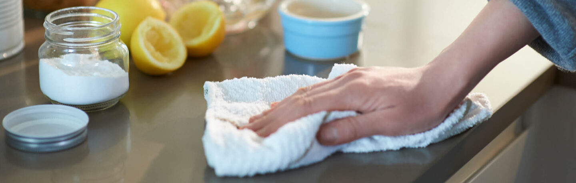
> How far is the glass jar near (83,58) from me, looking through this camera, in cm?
75.7
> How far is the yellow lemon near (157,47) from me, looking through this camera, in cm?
85.4
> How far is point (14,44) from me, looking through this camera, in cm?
86.9
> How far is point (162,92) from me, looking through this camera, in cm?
81.4
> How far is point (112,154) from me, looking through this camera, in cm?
69.3
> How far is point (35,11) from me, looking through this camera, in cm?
97.7
